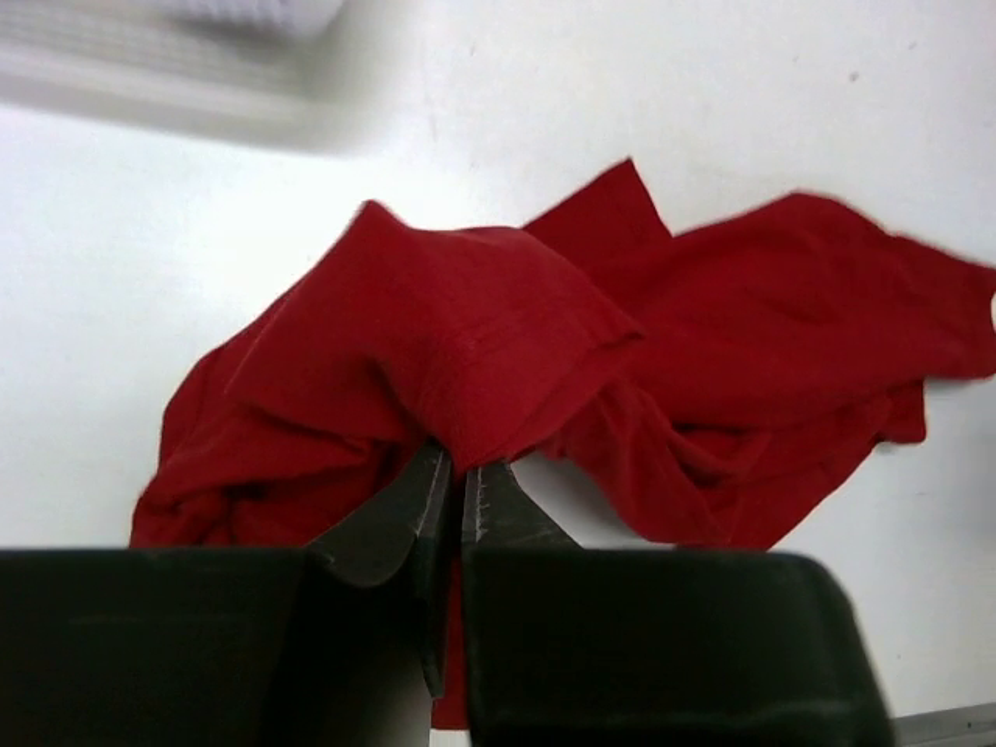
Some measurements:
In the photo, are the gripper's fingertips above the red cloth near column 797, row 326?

No

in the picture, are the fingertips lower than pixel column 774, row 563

No

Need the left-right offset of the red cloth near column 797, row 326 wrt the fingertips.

Right: 214 mm

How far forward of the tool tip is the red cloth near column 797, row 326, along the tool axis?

207 mm

